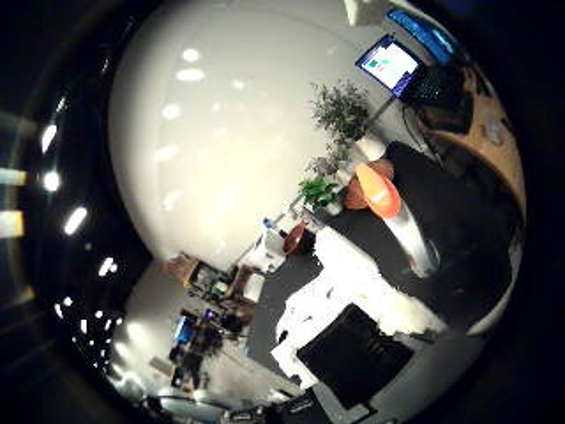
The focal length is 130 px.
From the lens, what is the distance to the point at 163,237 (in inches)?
81.98

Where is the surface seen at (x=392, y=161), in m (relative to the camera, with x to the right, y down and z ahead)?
(0.483, -0.206, 0.451)

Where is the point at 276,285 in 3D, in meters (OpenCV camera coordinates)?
(-0.029, 0.460, 0.738)

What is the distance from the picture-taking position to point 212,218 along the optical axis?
128.2 cm

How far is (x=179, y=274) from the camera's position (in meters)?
1.765

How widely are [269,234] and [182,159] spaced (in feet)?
3.188

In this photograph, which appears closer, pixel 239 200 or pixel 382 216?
pixel 382 216

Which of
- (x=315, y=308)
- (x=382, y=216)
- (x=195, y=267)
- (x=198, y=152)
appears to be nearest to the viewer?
(x=382, y=216)

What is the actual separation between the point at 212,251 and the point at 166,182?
1.098 m

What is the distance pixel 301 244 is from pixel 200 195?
103.3 cm

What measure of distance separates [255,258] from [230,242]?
75.8 cm

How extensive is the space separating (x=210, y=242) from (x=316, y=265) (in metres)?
1.511

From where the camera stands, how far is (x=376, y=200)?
4.80 inches

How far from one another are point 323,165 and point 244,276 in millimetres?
1509

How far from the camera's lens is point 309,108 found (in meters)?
0.592

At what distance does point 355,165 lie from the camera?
668 mm

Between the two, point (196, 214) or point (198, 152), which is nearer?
point (198, 152)

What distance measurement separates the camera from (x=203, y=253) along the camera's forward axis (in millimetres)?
1867

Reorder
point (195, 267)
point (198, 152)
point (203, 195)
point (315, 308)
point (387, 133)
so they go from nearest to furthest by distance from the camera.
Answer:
point (315, 308)
point (387, 133)
point (198, 152)
point (203, 195)
point (195, 267)

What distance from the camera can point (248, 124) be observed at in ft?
2.326

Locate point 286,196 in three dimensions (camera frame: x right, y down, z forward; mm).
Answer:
(40, -85, 941)

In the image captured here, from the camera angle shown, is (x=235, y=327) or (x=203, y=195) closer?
(x=203, y=195)

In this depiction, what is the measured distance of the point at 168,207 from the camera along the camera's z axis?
1395mm
